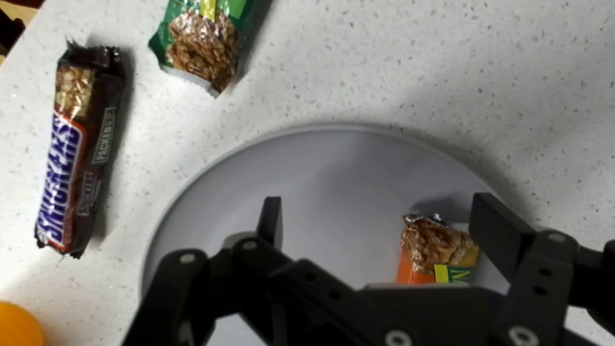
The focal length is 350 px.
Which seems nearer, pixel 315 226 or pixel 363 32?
pixel 363 32

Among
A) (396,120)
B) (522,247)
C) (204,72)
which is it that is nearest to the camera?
(522,247)

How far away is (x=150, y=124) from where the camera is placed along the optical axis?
0.722 feet

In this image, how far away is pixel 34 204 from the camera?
0.785 feet

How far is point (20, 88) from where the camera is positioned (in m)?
0.22

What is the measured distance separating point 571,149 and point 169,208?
24.9 cm

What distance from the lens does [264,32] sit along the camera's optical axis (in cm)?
20.2

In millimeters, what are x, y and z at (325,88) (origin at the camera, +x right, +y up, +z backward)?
(9, 48, -210)

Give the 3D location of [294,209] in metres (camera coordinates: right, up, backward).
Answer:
(-0.011, -0.026, -0.230)

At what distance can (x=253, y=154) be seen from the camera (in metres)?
0.21

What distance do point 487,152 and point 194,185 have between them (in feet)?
0.60

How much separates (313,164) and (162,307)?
0.14m

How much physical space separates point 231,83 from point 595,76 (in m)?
0.21

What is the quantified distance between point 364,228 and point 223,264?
0.14 m

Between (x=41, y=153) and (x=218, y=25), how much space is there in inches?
5.95

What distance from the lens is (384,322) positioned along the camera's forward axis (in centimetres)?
7.3

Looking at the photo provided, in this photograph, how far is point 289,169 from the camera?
0.22 meters

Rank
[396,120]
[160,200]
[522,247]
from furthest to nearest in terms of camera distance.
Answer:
[160,200] → [396,120] → [522,247]

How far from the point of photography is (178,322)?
8.2cm

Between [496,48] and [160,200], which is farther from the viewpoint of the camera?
[160,200]

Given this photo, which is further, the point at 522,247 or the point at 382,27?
the point at 382,27

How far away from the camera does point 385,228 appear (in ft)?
0.76

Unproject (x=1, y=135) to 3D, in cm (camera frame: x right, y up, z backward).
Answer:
(-19.9, 2.1, -22.6)
